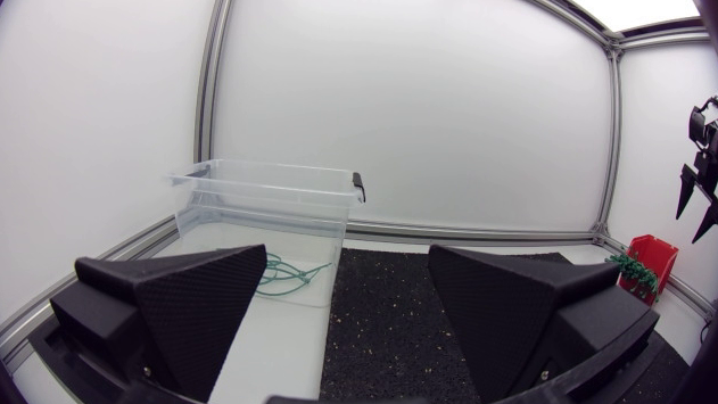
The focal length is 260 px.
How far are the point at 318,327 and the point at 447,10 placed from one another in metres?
0.748

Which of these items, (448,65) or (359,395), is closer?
(359,395)

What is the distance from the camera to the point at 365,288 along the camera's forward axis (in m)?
0.391

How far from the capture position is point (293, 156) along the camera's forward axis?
0.606 metres

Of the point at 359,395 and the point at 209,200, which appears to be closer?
the point at 359,395

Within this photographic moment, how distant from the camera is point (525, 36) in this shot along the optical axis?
524mm

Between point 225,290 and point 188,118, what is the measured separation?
2.000 feet

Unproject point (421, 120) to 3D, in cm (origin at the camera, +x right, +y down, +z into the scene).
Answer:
(15.4, -19.7, 59.1)

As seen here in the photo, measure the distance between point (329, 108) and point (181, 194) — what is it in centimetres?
39.8

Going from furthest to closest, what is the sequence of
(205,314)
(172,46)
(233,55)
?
(233,55) → (172,46) → (205,314)

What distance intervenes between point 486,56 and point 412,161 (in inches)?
14.12

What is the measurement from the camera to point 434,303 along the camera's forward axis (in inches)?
14.26

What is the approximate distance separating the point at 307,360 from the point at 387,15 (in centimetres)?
70.6

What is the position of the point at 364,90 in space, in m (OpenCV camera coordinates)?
(0.015, -0.263, 0.570)

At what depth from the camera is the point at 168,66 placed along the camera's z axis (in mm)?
375

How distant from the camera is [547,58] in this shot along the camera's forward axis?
0.540 metres

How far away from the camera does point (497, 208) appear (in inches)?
25.81

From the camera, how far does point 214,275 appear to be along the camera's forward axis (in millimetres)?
65

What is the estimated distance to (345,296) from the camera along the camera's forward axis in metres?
0.363

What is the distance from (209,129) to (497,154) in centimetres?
75.3

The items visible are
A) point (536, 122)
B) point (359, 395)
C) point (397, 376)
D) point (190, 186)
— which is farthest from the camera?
point (536, 122)

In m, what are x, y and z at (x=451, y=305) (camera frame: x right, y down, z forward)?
(0.035, 0.040, 0.088)

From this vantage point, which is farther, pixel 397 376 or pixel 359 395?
pixel 397 376
